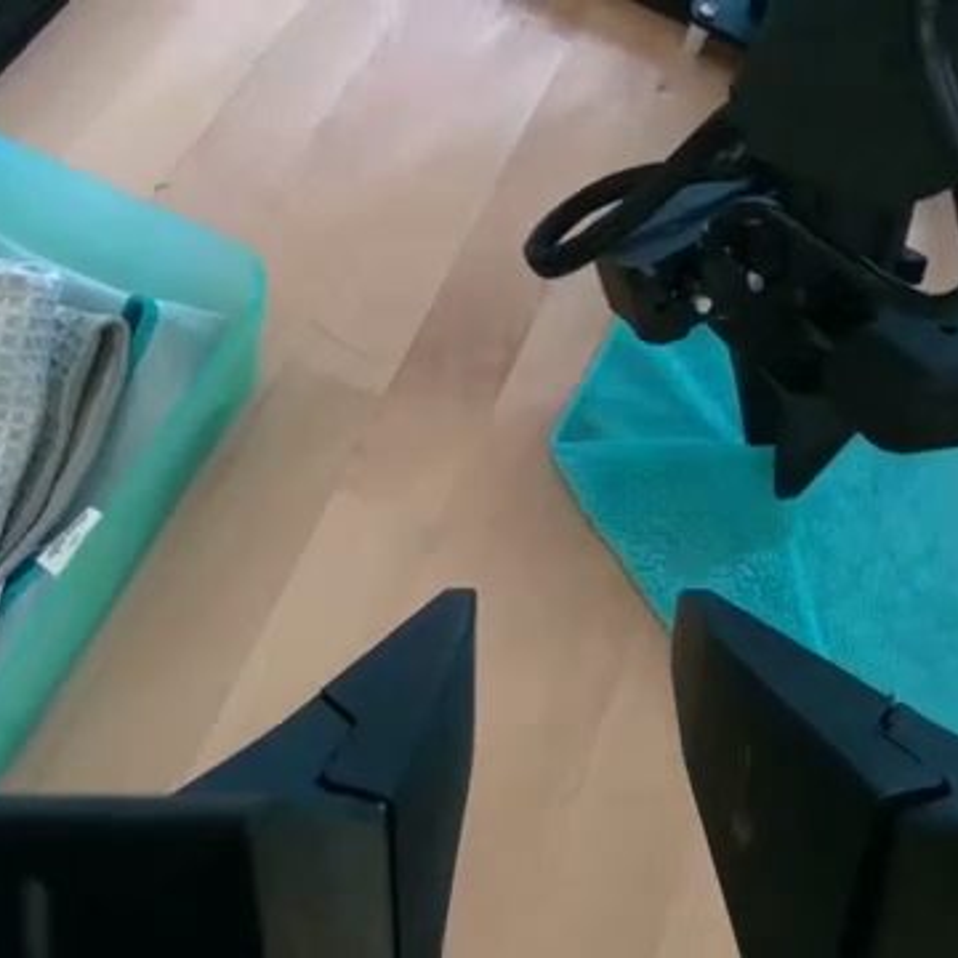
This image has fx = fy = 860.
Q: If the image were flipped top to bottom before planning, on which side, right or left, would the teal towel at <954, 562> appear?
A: Right
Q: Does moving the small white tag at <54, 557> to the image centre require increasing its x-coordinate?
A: Yes
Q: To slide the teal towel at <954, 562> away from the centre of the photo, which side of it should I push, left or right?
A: Left
